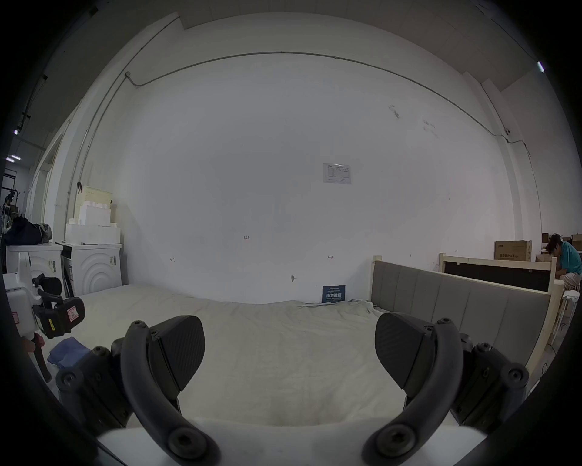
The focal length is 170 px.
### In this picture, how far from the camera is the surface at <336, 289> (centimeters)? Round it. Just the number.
121

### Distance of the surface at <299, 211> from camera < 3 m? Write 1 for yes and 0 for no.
1

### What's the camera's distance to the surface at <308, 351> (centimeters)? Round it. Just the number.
57

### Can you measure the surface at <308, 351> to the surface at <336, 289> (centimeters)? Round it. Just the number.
70

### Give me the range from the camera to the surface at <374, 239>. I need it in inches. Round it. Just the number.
49

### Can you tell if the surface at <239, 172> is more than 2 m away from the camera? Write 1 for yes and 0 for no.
0

